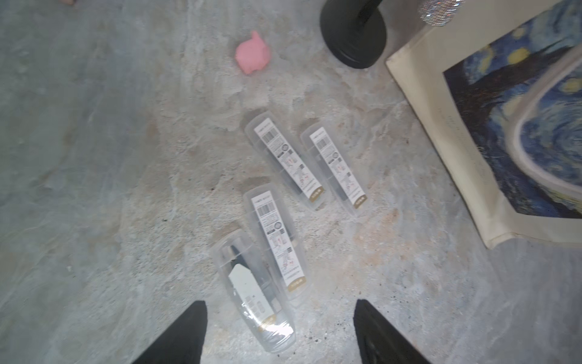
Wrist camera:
Of the point at (313, 223) and the point at (163, 295), the shallower in depth is the point at (163, 295).
The real-world distance between the point at (429, 88) and the point at (163, 295) is approximately 43 cm.
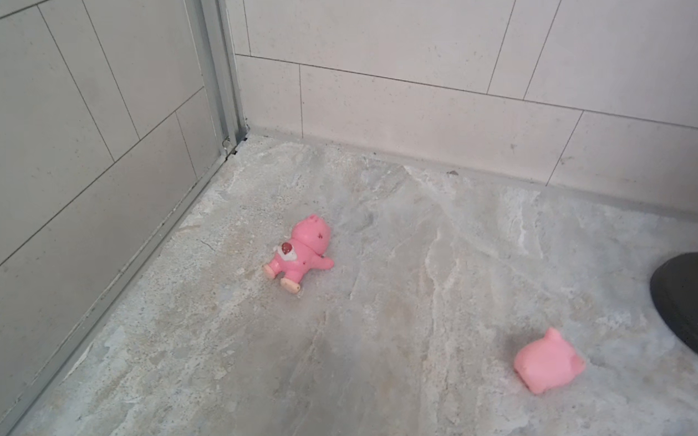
Of the point at (238, 395) and the point at (417, 40), the shallower in depth is the point at (238, 395).
The real-world distance between the point at (168, 176) and the point at (194, 291) is approximately 12 cm.
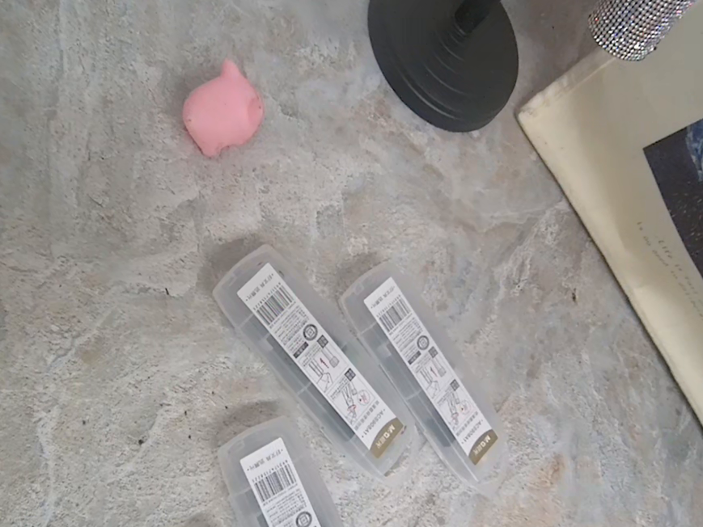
Of the point at (474, 414) and the point at (621, 499), the shallower in depth is the point at (474, 414).
The real-world distance between the point at (160, 134) and the point at (474, 414) is approximately 22 cm.
